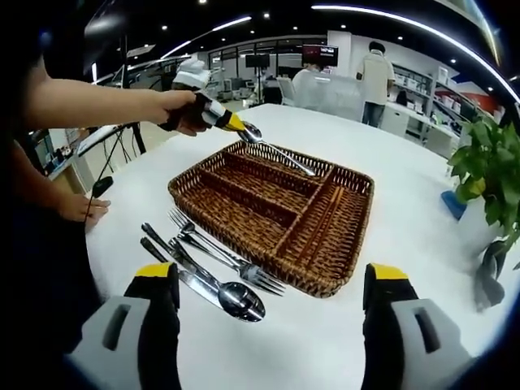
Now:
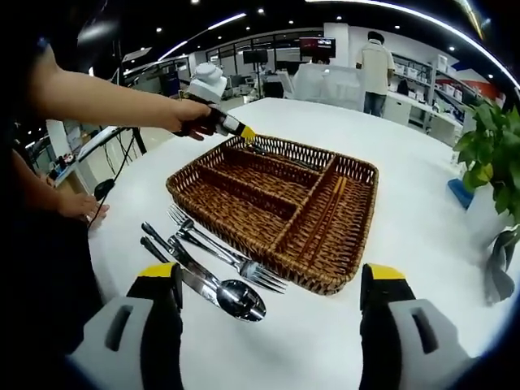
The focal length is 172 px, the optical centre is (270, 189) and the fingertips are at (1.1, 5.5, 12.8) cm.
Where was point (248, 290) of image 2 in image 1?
[248, 292]
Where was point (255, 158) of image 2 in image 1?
[256, 166]
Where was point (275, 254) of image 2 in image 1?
[276, 259]
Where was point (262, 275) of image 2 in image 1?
[261, 278]
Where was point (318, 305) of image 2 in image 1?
[315, 307]
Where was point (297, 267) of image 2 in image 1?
[297, 271]
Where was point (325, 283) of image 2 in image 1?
[322, 286]
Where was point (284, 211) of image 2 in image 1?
[284, 218]
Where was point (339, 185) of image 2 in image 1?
[336, 195]
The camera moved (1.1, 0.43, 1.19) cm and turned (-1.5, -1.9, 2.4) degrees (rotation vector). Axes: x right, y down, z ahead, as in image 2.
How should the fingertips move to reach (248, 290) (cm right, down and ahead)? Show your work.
Same point in image 1: (248, 292)
Lens distortion: too large to triangulate
Depth: about 18.4 cm
Right of the camera: about -2.7 cm
Down from the camera: about 12.4 cm
Offset = (right, down, depth) - fingertips = (-2.7, 12.4, 18.4) - (1.1, 5.5, 12.8) = (-3.8, 6.9, 5.6) cm
Between the fingers? no
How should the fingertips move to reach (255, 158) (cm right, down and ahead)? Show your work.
Same point in image 1: (256, 166)
Lens distortion: small
Corrected for the turn = (256, 166) rotated by (1.5, 1.9, -2.4) degrees = (261, 162)
Parallax in x = 261 - 255 = 6 px, too small to triangulate
Depth: about 35.3 cm
Right of the camera = (x - centre x) * depth / focal length = (255 - 270) * 35.3 / 172 = -3.1 cm
Down from the camera = (y - centre y) * depth / focal length = (158 - 189) * 35.3 / 172 = -6.4 cm
Offset = (right, down, depth) - fingertips = (-3.1, -6.4, 35.3) - (1.1, 5.5, 12.8) = (-4.2, -11.9, 22.5) cm
Between the fingers? no
